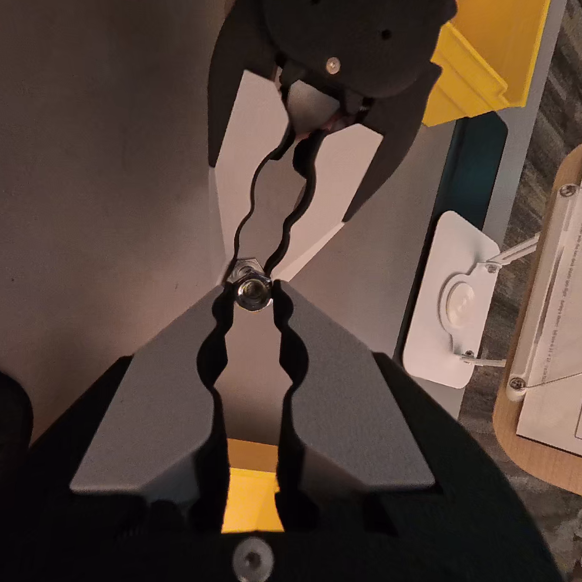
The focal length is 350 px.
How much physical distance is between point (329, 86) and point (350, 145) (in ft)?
0.086

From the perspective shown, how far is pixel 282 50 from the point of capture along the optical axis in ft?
0.484

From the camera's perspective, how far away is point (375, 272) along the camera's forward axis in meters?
0.429

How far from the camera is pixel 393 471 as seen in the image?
0.066 m

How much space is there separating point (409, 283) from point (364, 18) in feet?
1.162

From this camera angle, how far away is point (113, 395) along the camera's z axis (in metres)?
0.077

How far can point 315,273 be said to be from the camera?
378 mm

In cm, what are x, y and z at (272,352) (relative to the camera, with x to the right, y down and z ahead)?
(-2.0, 6.3, 35.1)

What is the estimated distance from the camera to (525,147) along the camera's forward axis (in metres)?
0.604

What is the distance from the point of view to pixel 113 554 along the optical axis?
0.046 metres

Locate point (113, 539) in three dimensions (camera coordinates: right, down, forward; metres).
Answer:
(-0.028, 0.040, 0.051)

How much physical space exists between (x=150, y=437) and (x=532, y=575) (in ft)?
0.221

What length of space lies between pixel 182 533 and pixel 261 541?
1.3 cm

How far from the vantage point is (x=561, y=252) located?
362mm

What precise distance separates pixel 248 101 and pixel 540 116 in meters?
2.631

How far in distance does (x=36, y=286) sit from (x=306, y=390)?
0.789 ft

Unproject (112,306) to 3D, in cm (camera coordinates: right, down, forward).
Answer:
(-14.1, 1.3, 26.4)

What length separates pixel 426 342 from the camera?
1.596ft
